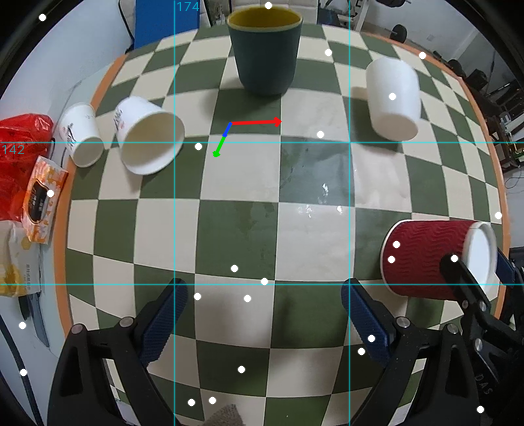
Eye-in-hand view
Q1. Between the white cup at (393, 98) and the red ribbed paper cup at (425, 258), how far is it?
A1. 0.162m

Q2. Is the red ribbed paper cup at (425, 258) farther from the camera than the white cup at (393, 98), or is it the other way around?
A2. the white cup

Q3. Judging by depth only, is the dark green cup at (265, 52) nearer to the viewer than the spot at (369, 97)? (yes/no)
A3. yes

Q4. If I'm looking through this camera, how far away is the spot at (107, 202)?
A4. 0.205m

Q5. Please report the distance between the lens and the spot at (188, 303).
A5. 0.189m

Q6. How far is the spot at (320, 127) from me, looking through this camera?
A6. 0.206m

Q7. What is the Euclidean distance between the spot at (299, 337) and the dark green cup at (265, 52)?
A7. 0.281m

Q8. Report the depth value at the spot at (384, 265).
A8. 0.180m

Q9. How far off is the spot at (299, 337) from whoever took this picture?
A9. 0.181m

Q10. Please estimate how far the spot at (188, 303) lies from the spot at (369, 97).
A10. 0.308m

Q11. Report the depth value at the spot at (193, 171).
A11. 0.205m

